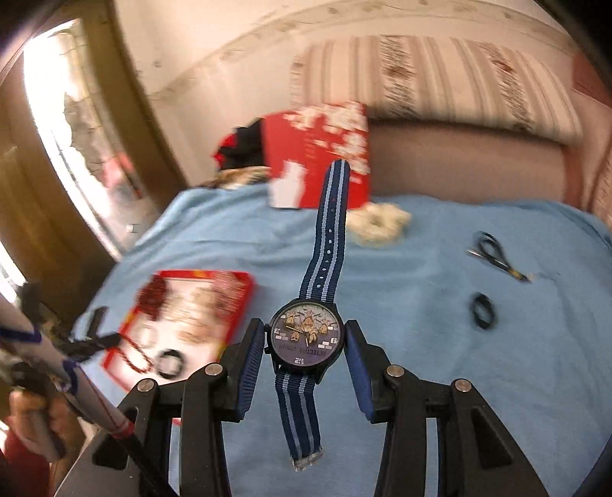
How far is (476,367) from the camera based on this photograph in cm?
20.0

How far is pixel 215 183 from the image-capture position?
28.91 inches

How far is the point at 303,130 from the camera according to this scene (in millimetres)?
447

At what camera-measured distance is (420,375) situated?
22.2 centimetres

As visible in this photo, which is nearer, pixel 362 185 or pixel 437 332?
pixel 437 332

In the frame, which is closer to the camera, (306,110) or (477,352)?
(477,352)

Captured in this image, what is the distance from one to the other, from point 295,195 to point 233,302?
0.30 meters

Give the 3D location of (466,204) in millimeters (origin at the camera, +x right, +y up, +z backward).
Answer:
(373, 134, -428)

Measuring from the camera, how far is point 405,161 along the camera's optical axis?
46.3 centimetres

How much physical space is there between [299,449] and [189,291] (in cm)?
39.5

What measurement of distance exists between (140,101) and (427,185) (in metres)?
1.33

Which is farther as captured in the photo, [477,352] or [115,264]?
[115,264]

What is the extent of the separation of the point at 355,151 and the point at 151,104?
1.15 meters

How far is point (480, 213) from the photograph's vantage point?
0.39 metres

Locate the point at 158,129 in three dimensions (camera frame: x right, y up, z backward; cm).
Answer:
(-75.3, 70.0, -91.0)

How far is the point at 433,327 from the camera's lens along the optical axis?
25.7 cm

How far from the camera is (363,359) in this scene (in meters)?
0.09

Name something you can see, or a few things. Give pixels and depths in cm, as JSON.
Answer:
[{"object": "watch", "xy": [304, 338], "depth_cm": 10.7}]
